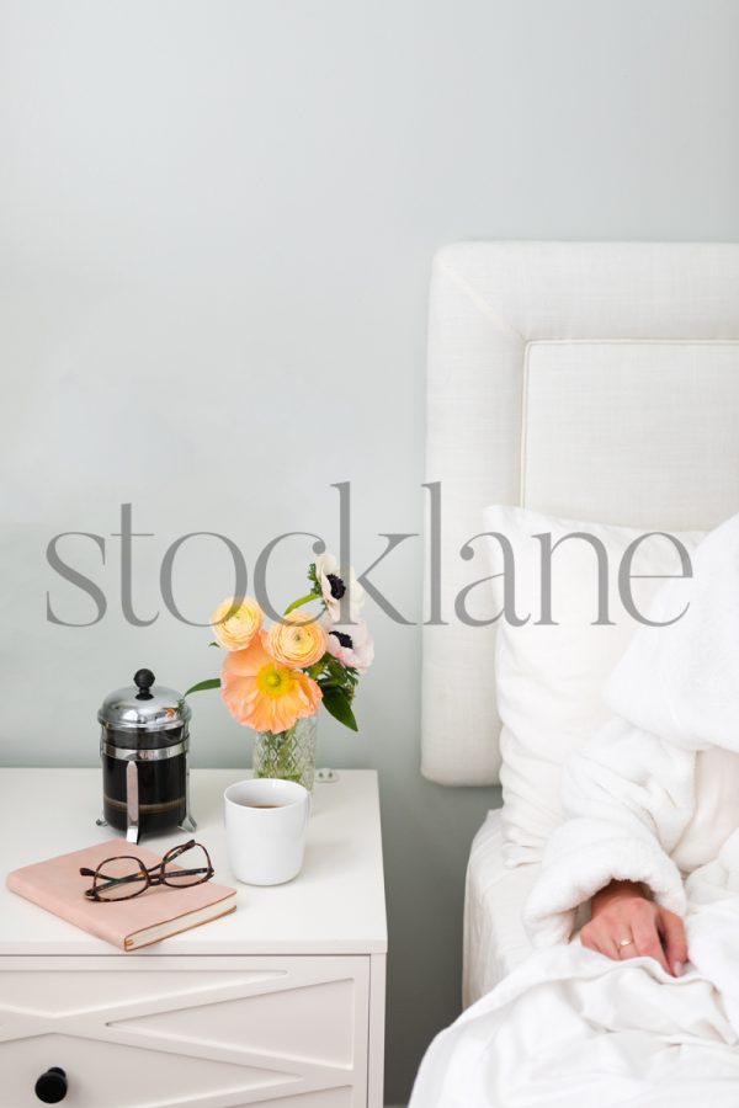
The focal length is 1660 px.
If I drew a straight line from the surface at x=314, y=139 to the white ceramic mug at x=266, y=829, how long would it be? Roughly is fine.
Answer: Roughly 3 ft
If I drew a straight line from the eyeglasses at x=142, y=878 to the flower bouquet at x=293, y=667, how long would it be? Roughly is fine.
Answer: Roughly 1 ft
If I drew a straight line from the pink notebook at x=120, y=915 to the white pillow at x=561, y=651, how long would it be? Roughly is fine.
Answer: Roughly 2 ft
If I drew a straight line from the surface at x=538, y=708 to the surface at x=64, y=946, how long would it be? Roughly is fine.
Answer: Roughly 2 ft
If I drew a straight line from the surface at x=333, y=16 to the french press coffee maker at x=144, y=758, how long would it be? Roughly is fine.
Answer: Roughly 3 ft
does the pink notebook sit further than 12 ft away from the lens
Answer: No
Under 9 ft from the camera, the french press coffee maker?
Answer: Yes
Say the depth of the eyeglasses. Roughly is fine.
Answer: Roughly 6 ft
